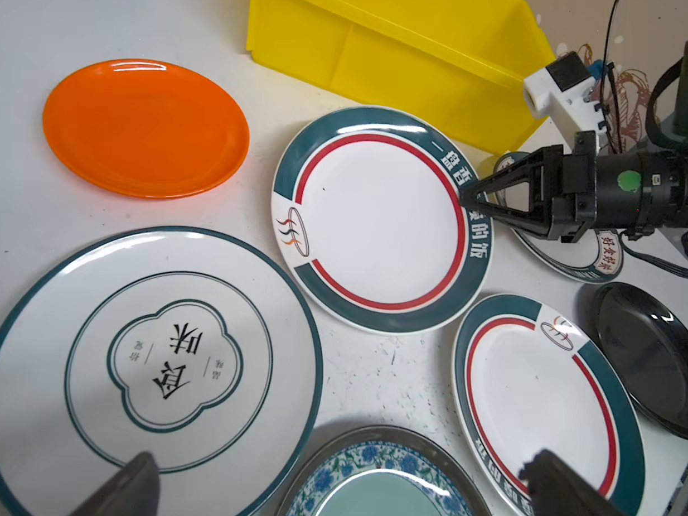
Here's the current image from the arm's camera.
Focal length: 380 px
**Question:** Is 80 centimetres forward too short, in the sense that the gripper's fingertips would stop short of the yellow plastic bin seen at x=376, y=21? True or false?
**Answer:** false

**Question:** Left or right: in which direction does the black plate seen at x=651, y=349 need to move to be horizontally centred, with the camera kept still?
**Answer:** left

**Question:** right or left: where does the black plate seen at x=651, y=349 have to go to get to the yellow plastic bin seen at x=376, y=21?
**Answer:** left

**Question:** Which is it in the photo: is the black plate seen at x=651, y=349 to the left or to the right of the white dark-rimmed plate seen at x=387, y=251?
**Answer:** right

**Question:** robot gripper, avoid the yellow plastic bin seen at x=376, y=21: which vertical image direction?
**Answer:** down

